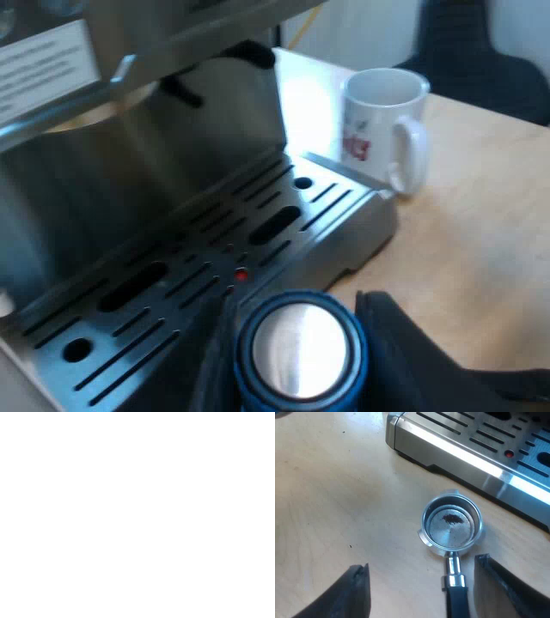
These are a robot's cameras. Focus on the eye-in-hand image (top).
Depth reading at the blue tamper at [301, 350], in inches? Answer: 3.9 inches
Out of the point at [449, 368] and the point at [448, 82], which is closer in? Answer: the point at [449, 368]
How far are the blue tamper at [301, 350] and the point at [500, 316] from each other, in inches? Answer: 13.8 inches
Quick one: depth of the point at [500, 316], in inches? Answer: 15.9 inches
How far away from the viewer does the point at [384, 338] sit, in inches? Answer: 3.6 inches
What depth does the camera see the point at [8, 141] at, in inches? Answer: 7.6 inches
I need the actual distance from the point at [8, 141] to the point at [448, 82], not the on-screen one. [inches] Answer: 41.2 inches
